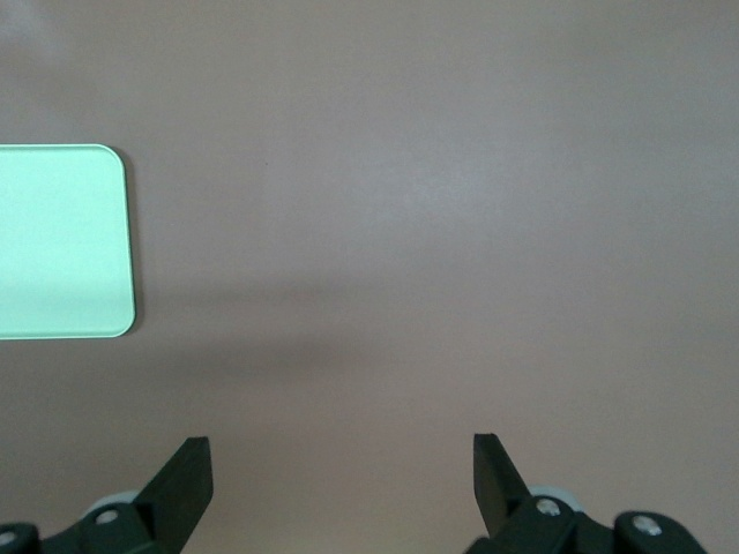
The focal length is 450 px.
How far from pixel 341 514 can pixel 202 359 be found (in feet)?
1.03

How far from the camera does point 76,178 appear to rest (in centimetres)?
60.4

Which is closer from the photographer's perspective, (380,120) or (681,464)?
(380,120)

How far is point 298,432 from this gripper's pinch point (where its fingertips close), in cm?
53.1

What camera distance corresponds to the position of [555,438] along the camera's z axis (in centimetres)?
66.8

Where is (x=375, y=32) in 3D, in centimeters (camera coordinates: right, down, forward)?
(0.5, -32.9, 59.4)

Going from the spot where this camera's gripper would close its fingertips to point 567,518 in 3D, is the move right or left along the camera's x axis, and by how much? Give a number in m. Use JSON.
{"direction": "right", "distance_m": 0.055}

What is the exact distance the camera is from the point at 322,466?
2.183 feet

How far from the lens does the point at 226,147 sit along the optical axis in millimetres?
607

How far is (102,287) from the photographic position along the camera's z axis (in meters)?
0.62

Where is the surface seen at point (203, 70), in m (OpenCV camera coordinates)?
(-0.226, -0.279, 0.595)

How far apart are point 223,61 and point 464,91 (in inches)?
12.88

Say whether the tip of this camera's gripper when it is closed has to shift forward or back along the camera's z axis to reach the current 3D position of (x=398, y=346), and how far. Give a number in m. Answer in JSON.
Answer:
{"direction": "forward", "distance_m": 0.482}

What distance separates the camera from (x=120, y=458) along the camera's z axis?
65.7 centimetres

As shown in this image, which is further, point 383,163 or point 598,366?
point 598,366

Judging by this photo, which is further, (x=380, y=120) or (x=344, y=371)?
(x=344, y=371)

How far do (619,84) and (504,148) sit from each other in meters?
0.18

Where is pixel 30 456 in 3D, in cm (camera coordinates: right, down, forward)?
(-50.4, 26.2, 65.3)

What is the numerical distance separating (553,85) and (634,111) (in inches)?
4.70

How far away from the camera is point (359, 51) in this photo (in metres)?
0.60

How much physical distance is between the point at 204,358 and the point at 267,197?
0.811ft

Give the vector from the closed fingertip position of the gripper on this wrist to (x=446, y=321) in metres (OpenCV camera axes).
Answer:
(0.117, 0.001, 0.479)

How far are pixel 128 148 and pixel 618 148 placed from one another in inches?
26.58

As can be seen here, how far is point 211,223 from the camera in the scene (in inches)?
24.39

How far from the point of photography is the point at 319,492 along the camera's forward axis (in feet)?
2.20
